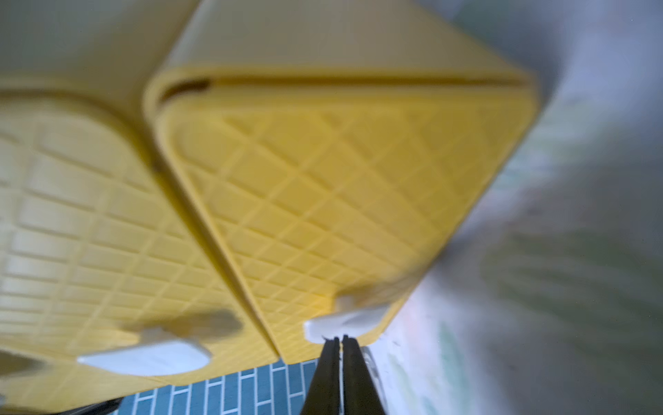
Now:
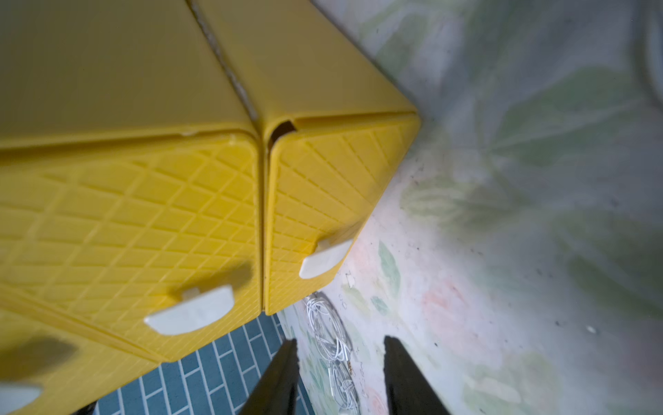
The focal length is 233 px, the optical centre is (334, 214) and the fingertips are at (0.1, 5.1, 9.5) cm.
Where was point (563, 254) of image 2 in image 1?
out of view
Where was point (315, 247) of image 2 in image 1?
[333, 303]
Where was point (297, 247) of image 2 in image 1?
[301, 300]
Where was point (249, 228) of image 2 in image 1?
[199, 270]
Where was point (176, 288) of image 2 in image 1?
[129, 325]
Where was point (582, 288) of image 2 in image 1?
out of view
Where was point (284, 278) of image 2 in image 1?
[296, 331]
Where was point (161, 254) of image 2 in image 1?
[65, 287]
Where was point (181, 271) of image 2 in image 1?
[119, 309]
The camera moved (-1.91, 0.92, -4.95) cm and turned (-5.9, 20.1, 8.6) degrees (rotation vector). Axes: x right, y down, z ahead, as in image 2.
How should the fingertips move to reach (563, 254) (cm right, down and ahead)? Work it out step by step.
In image 1: out of view, so can't triangulate
Depth by eye ≈ 8.0 cm
Right of the camera ≈ 7.8 cm
Down from the camera ≈ 1.2 cm
Offset = (right, down, depth) − fingertips = (7.8, 1.2, 8.0) − (0.1, 5.1, 9.5) = (7.7, -3.9, -1.5) cm
Is that point where the fingertips would close? no
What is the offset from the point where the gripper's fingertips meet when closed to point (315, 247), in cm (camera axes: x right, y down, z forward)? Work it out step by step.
In image 1: (333, 303)
Lens distortion: small
With the camera's turn undone = (333, 303) rotated by (5.9, -20.1, -8.6) degrees = (262, 286)
Disparity in x = 262 − 315 = -53 px
Pixels from centre = 262 − 334 = -72 px
Depth = (focal length × move right − pixels from centre × move ahead) / disparity = (233 × (-1.91) − (-72) × (-4.95)) / (-53) = (-445.03 − 356.4) / (-53) = -801.43 / (-53) = 15.1 cm
Right of the camera ≈ -1.2 cm
Down from the camera ≈ 1.9 cm
Offset = (right, down, depth) − fingertips = (-1.2, 1.9, 15.1) − (0.1, 5.1, 9.5) = (-1.3, -3.2, 5.6) cm
Is that point where the fingertips would close? no
